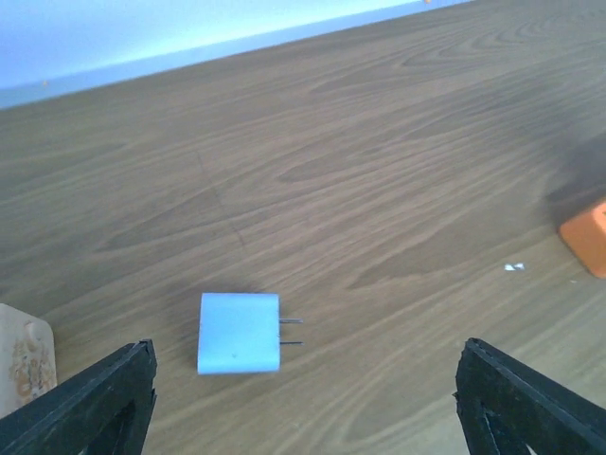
Question: Supposing the image were spun a quarter turn four times, would the orange socket strip lie to the left or right of the light-blue block at (239,341)?
A: right B: left
Answer: A

Question: If the picture were gradually cropped from its right side, which of the light-blue block at (239,341) or the orange socket strip would survive longer?
A: the orange socket strip B: the light-blue block
Answer: B

Question: In pixel coordinates with the origin at the top-left and y increasing downward, which has the smaller y value: the orange socket strip or the light-blue block at (239,341)?
A: the orange socket strip B: the light-blue block
Answer: A

